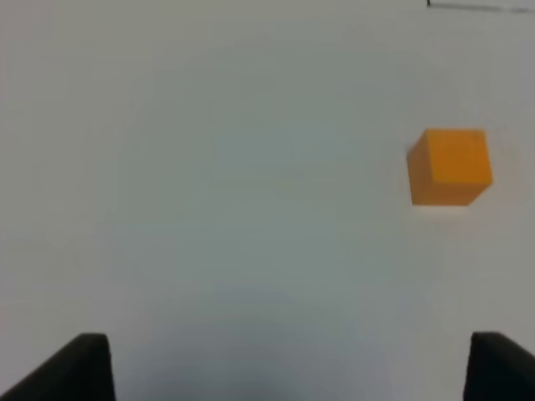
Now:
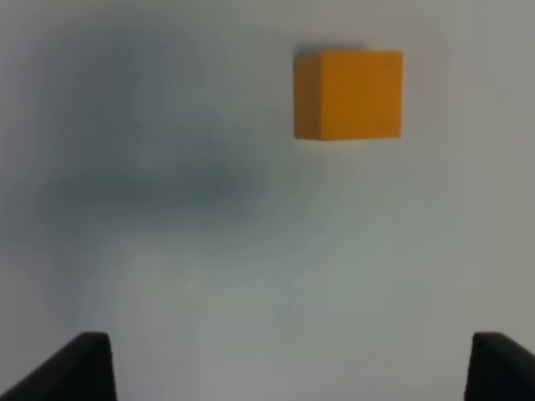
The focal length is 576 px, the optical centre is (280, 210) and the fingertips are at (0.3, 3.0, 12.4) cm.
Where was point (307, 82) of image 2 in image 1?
[418, 158]
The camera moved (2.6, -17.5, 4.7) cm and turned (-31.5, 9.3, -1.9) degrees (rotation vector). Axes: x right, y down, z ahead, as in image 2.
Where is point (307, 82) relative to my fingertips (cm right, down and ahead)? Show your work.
Same point in image 1: (418, 158)
Lens distortion: small
Without the rotation = (418, 158) rotated by (31.5, -9.3, 1.9) degrees = (348, -207)
Disparity in y = -207 - 82 = -289 px
Pixels from centre = -207 - 210 = -417 px
Depth = (focal length · move down - pixels from centre · move ahead) / disparity = (576 · (-17.5) - (-417) · 4.7) / (-289) = (-10080 - (-1959.9)) / (-289) = -8120.1 / (-289) = 28.1 cm
Right of the camera = (x - centre x) · depth / focal length = (307 - 280) · 28.1 / 576 = 1.3 cm
Down from the camera = (y - centre y) · depth / focal length = (82 - 210) · 28.1 / 576 = -6.2 cm
Offset = (right, down, depth) - fingertips = (1.3, -6.2, 28.1) - (0.3, 3.0, 12.4) = (1.0, -9.2, 15.7) cm
Would closing now pinch that exact spot? no
